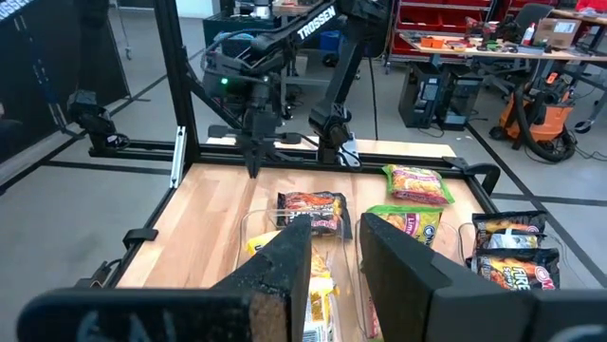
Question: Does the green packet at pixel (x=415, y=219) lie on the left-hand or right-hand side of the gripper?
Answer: Right.

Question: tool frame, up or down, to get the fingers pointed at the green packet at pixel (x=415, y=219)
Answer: Down.

